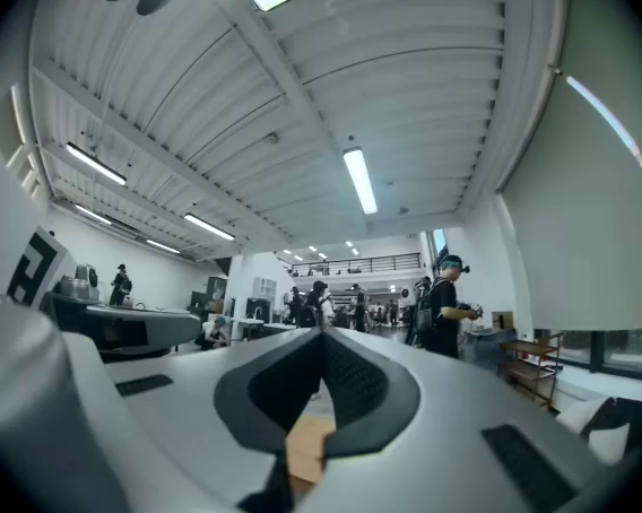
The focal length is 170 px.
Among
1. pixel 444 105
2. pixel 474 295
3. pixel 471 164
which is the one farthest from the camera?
pixel 474 295

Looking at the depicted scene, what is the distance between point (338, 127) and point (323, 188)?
0.993 meters

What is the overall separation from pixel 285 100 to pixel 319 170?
0.965 m

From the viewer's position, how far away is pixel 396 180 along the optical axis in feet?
7.003

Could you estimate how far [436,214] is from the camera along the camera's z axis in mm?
2841

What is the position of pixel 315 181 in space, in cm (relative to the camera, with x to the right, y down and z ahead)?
(-7.2, -104.4, 224.2)

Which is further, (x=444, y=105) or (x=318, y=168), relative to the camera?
(x=318, y=168)

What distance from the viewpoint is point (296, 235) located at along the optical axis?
13.241ft

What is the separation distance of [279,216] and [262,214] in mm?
329

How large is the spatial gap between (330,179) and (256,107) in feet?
4.177

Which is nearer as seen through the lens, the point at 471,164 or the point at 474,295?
the point at 471,164

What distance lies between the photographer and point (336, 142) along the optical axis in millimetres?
1636

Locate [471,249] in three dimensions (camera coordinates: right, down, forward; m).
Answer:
(2.624, -0.091, 2.402)

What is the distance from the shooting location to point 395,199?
2.571 metres

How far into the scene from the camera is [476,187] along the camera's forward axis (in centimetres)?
181.4

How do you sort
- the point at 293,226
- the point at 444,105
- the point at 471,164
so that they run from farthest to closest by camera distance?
the point at 293,226 > the point at 471,164 > the point at 444,105

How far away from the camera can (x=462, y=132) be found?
4.146 ft

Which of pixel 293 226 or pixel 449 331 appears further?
pixel 293 226

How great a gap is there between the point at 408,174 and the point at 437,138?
634 millimetres

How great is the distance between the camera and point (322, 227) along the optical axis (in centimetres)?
360.3

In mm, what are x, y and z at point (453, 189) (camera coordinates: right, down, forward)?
(2090, -1030, 2160)

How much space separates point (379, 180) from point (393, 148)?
1.798 feet

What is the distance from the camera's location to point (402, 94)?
1042 millimetres
